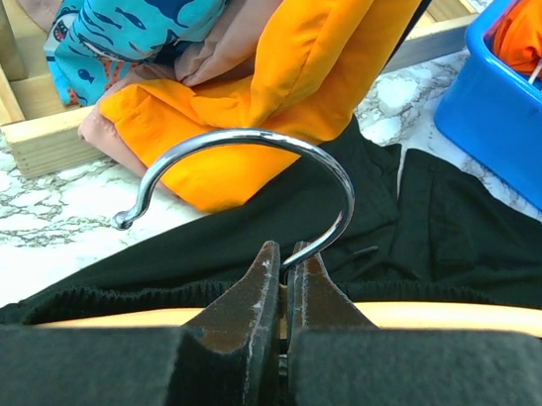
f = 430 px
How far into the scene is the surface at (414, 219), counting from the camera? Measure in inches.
16.5
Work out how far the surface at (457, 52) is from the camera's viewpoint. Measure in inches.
23.0
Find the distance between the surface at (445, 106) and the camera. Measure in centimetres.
47.7
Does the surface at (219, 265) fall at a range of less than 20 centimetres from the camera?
no
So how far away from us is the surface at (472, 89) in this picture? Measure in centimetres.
42.7
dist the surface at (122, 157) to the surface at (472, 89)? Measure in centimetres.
34.5
